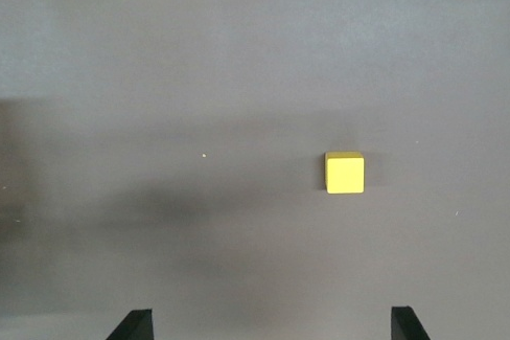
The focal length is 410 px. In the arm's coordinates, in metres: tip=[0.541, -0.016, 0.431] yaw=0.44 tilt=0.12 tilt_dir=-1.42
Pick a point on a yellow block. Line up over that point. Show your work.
Yellow block: pixel (343, 173)
Going straight down, the gripper lands at: (299, 138)
Gap right in the picture ≈ 0.060 m
Gap up in the picture ≈ -0.040 m
Picture right, in the arm's axes = (cos(yaw), sin(yaw)) = (cos(0.44), sin(0.44)) = (0.905, 0.426)
Picture up, in the arm's axes = (-sin(yaw), cos(yaw)) = (-0.426, 0.905)
Move = gap right × picture right + gap up × picture up = 0.060 × (0.905, 0.426) + (-0.040) × (-0.426, 0.905) = (0.071, -0.011) m
New position = tip + move = (0.541, -0.016) + (0.071, -0.011) = (0.612, -0.027) m
Length of the move = √(0.071² + (-0.011)²) = 0.072 m
Lined up to begin with (within 0.02 m)? 0.072 ≥ 0.02, so no
